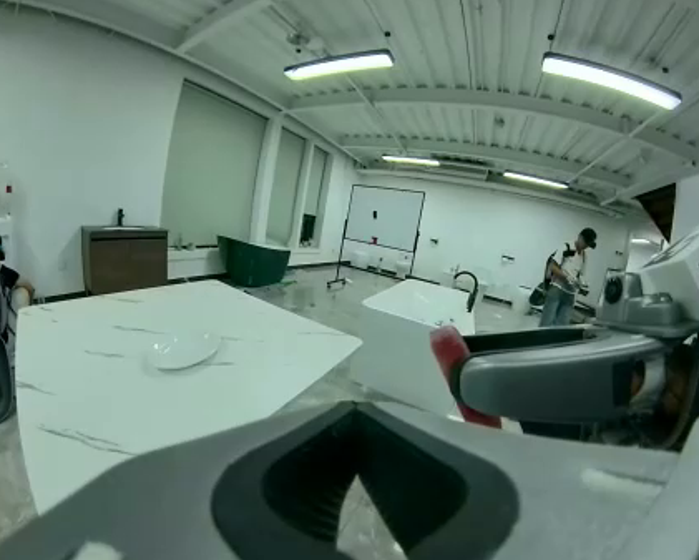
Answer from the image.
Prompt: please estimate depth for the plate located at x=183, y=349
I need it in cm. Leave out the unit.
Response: 46.8

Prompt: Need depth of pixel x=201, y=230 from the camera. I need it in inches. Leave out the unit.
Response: 125.6

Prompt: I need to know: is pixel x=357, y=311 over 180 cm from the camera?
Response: yes

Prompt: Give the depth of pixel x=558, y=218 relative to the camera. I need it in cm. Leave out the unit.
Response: 408.0

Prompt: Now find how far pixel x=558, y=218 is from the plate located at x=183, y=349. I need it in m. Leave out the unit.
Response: 5.970

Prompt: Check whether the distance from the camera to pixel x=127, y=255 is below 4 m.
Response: yes

